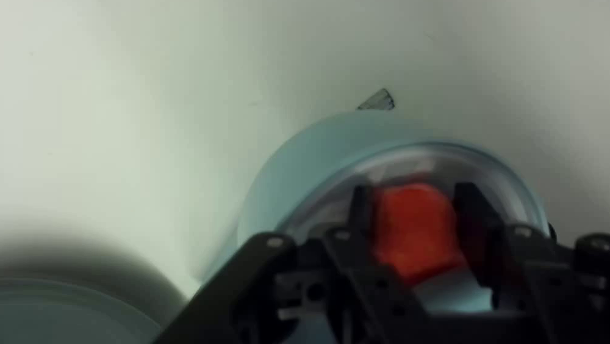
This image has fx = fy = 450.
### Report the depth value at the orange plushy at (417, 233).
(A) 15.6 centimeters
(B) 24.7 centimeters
A

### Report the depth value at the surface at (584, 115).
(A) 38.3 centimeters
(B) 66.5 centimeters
A

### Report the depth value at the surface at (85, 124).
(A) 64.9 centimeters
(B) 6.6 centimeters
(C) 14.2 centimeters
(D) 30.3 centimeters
D

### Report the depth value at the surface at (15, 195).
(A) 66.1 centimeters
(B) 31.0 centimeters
B

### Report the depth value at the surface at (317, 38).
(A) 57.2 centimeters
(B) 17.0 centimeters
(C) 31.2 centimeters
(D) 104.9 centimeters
C

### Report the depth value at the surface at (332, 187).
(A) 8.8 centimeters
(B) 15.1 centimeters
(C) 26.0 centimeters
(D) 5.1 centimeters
B

